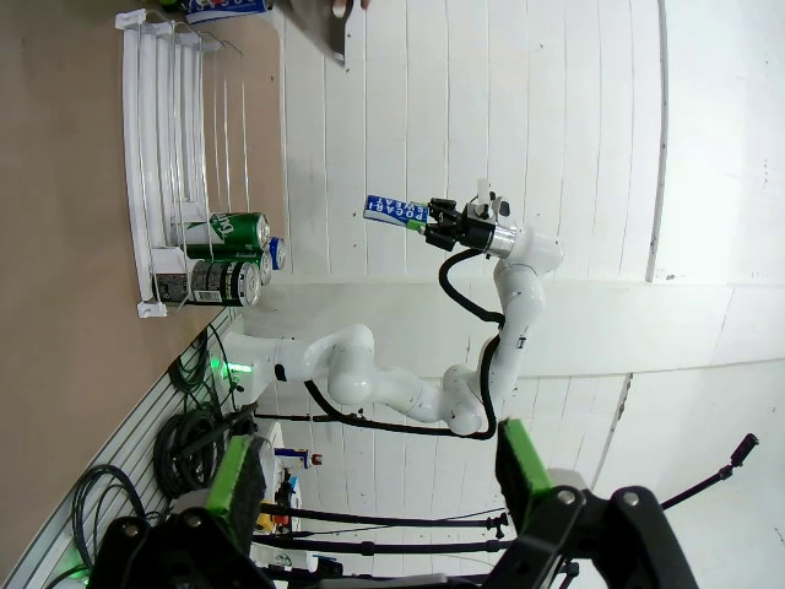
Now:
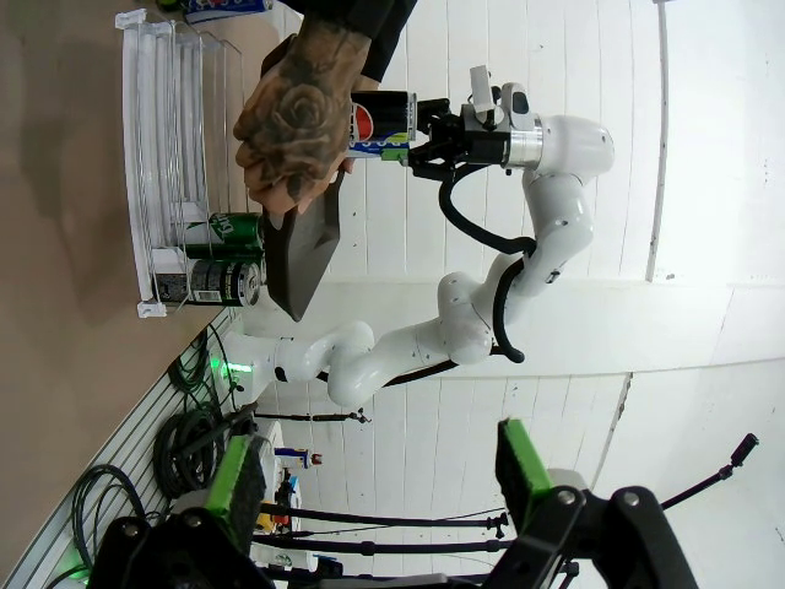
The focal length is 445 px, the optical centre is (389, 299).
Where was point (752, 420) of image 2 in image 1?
[752, 419]
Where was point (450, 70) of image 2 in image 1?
[450, 71]
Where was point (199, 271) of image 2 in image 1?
[199, 271]
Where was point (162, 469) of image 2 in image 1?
[162, 469]
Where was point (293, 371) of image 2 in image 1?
[293, 371]
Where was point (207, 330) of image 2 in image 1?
[208, 330]
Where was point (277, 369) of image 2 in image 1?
[277, 368]
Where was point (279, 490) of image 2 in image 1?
[278, 490]
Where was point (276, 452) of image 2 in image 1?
[276, 452]
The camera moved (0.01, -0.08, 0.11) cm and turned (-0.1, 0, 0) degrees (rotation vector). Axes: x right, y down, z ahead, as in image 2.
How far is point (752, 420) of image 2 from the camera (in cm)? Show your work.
Match in image 1: (752, 419)
Lens distortion: too large to triangulate
Estimated depth ≈ 254.8 cm
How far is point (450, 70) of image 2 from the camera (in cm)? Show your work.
Match in image 1: (450, 71)
Lens distortion: too large to triangulate
Estimated depth ≈ 190.3 cm
